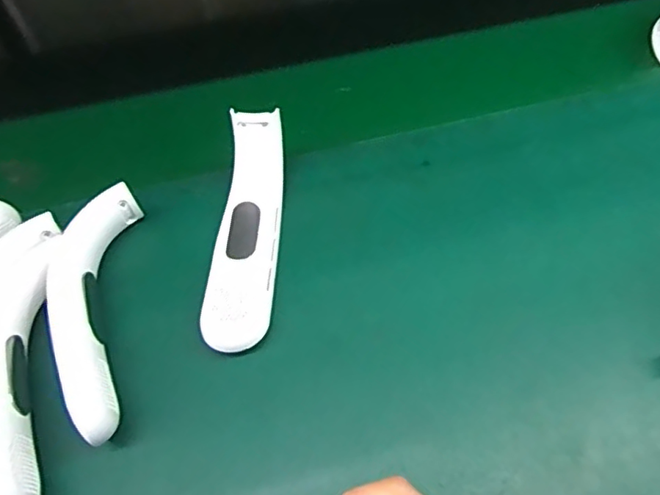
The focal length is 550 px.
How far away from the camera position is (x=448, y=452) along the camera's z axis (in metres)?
0.370

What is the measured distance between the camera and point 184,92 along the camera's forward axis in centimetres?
55.0

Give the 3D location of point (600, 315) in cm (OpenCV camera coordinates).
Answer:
(20.9, 5.2, 41.4)

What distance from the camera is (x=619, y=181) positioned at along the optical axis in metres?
0.469

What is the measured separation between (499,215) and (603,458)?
0.664 ft

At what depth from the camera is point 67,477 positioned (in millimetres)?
373

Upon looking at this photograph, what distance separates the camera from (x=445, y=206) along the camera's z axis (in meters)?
0.472

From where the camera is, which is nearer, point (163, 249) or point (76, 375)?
point (76, 375)

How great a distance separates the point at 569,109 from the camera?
1.717 feet

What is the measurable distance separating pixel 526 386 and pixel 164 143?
38.6cm

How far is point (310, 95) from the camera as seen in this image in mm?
578

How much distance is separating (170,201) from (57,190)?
11.4 centimetres

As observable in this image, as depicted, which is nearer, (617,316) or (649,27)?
(617,316)

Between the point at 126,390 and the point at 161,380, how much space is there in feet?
0.079

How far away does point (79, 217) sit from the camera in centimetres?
43.8

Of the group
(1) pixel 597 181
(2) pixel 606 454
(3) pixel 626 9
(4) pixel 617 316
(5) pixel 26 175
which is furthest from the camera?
(3) pixel 626 9

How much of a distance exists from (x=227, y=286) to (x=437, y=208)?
189 millimetres

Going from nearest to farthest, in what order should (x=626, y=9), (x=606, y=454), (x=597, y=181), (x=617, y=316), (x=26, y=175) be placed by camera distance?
(x=606, y=454) < (x=617, y=316) < (x=597, y=181) < (x=26, y=175) < (x=626, y=9)

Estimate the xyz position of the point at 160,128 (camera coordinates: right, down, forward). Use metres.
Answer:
(-0.164, -0.115, 0.537)

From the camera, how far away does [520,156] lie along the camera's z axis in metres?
0.490

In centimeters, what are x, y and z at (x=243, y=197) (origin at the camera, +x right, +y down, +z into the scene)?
(-7.3, -4.2, 46.8)

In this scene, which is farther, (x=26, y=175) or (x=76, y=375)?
(x=26, y=175)

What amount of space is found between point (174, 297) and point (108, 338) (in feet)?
0.191
